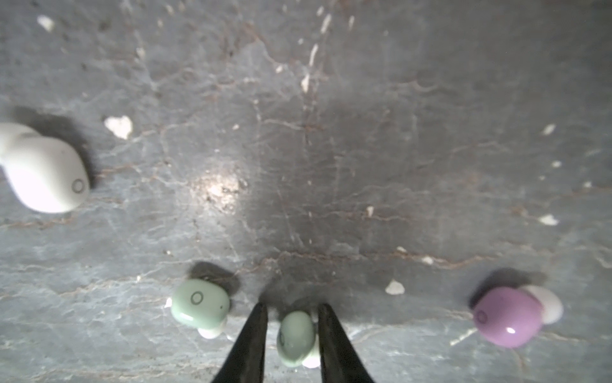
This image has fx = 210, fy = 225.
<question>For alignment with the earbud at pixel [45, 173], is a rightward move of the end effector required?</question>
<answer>No.</answer>
